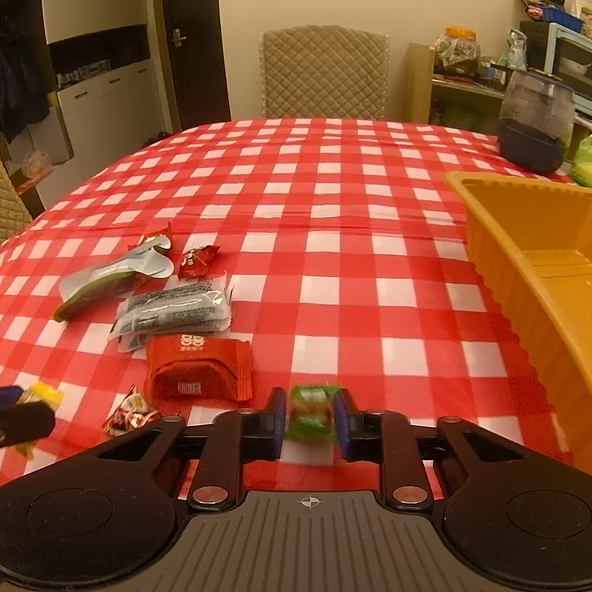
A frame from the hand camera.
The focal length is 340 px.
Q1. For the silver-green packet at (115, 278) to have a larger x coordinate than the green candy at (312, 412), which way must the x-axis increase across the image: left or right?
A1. left

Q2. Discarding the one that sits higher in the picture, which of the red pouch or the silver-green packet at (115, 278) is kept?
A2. the red pouch

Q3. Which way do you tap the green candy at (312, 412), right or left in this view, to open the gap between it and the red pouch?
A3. right

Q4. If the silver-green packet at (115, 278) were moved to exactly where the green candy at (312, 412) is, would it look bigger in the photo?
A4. yes

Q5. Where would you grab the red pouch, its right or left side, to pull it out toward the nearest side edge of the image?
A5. left

